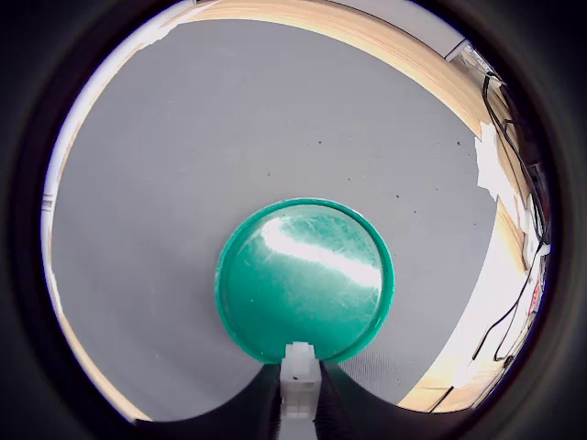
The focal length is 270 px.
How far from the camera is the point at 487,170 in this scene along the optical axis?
0.131 m

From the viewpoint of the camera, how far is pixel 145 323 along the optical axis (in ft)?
0.385

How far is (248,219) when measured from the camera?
4.62 inches

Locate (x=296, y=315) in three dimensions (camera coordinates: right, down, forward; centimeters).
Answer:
(0.0, 4.2, 11.8)

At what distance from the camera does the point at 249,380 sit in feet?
0.387

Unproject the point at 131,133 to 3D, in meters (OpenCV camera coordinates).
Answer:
(-0.111, -0.064, 0.122)

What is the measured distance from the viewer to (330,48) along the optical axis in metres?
0.130

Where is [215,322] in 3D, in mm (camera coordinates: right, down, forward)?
(-42, 49, 119)

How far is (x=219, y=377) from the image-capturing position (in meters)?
0.118

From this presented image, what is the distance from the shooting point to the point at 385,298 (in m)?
0.118

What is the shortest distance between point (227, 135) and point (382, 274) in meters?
0.105

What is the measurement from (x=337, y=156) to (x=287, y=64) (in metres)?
0.071

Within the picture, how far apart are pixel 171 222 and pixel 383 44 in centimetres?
19.9

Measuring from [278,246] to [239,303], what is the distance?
0.111 feet

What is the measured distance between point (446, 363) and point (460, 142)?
6.36 inches

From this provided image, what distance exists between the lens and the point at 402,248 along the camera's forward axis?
12.5 centimetres

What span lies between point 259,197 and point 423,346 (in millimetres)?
131

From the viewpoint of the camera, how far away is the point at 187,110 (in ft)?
0.407
